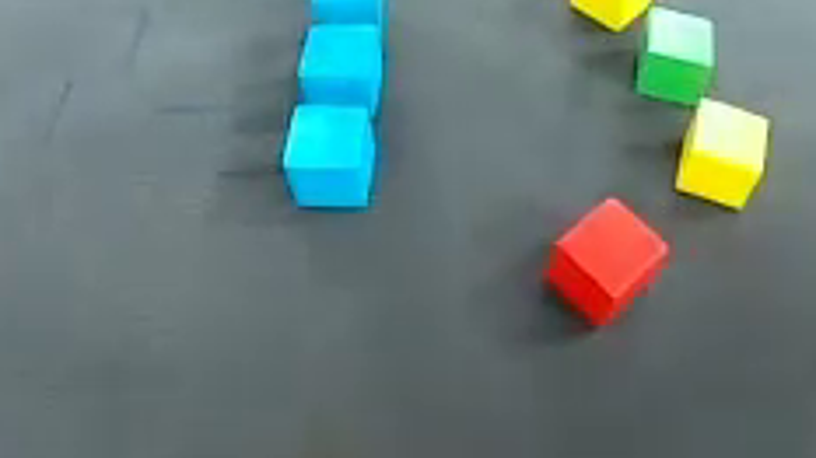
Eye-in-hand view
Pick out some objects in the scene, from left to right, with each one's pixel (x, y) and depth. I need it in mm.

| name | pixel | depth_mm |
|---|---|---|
| blue cube | [330, 152] | 278 |
| blue cube | [341, 64] | 297 |
| red cube | [611, 256] | 258 |
| green cube | [677, 57] | 296 |
| yellow cube | [723, 145] | 275 |

